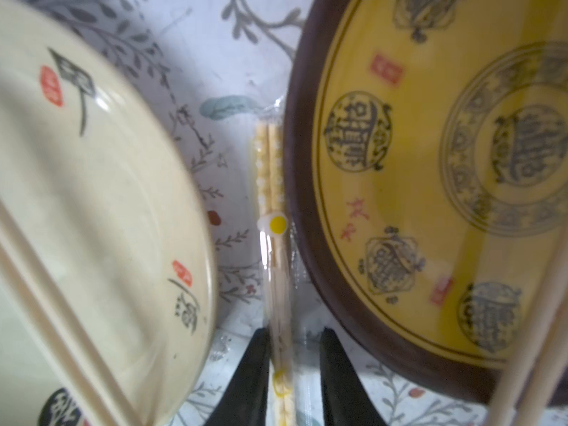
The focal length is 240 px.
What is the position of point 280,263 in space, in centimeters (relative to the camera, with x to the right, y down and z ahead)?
(-0.1, 1.7, 8.9)

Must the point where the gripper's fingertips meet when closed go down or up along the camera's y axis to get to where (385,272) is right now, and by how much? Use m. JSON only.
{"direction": "up", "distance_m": 0.030}

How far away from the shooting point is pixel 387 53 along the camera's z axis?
2.67 inches

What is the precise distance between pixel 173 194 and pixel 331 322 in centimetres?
7.3

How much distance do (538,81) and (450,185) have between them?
37mm

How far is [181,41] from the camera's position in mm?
78

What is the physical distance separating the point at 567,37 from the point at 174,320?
0.153 metres

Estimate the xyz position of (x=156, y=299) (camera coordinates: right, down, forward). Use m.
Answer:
(-0.048, 0.031, 0.093)

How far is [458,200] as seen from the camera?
7.7cm

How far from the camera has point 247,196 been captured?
0.284ft

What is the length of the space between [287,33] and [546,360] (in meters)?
0.119

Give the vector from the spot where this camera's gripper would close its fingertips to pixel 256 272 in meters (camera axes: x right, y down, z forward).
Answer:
(-0.015, -0.028, -0.003)

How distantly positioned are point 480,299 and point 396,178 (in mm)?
52

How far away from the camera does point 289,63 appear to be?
77 mm

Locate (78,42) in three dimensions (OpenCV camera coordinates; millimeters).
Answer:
(-53, -41, 63)

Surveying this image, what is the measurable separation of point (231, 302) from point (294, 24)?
0.312ft

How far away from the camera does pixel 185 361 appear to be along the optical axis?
3.41 inches

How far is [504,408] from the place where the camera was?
7.0 centimetres

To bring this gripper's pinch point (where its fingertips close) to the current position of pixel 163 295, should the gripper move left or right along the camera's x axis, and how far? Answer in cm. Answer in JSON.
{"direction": "left", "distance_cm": 5.0}

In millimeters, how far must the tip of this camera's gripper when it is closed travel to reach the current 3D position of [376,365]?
35

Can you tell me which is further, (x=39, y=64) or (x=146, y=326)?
(x=146, y=326)

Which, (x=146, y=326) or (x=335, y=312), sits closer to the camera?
(x=335, y=312)

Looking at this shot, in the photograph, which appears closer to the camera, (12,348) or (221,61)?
(221,61)

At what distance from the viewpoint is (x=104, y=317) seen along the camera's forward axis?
9.8 cm

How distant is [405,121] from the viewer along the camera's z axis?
73 mm
